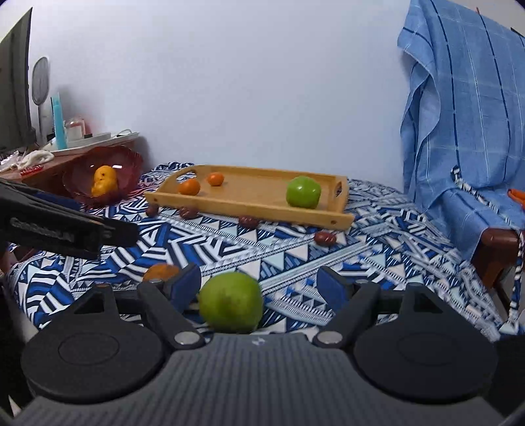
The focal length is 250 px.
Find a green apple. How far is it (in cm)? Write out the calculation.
Location: (303, 191)
Edges: (286, 189), (320, 194)
Size in pixels = √((320 - 286)² + (194 - 189)²) = 34 px
Physical size ≈ 5.3 cm
Distance = focal length · physical size / size in pixels = 250 · 5.3 / 34 = 39.0 cm
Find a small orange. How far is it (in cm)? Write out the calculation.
Location: (190, 187)
Edges: (178, 186), (200, 186)
Size in pixels = 200 - 178 = 22 px
Physical size ≈ 4.2 cm
Distance = focal length · physical size / size in pixels = 250 · 4.2 / 22 = 47.7 cm
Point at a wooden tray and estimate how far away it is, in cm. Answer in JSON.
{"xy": [248, 191], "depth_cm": 49.7}
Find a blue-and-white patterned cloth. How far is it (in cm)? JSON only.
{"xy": [390, 246], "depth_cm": 32.4}
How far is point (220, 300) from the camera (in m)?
0.183
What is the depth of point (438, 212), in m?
0.527
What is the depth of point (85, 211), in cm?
45.0
